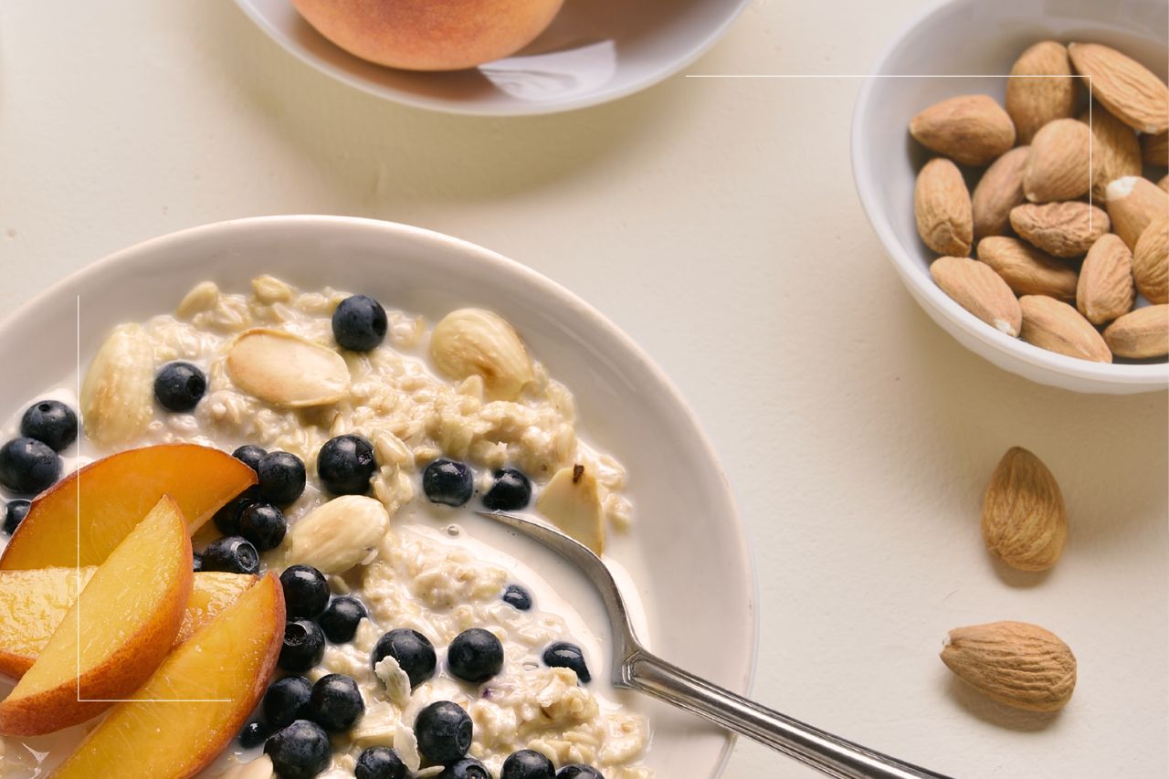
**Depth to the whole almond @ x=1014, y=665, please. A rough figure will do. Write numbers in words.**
Thirty-two centimetres

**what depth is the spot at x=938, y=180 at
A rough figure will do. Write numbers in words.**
Thirty-four centimetres

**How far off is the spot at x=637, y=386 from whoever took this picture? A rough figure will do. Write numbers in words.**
Thirty-one centimetres

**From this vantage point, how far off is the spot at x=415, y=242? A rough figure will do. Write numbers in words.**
Thirty-two centimetres

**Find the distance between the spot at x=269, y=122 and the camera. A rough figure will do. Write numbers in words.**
Thirty-five centimetres

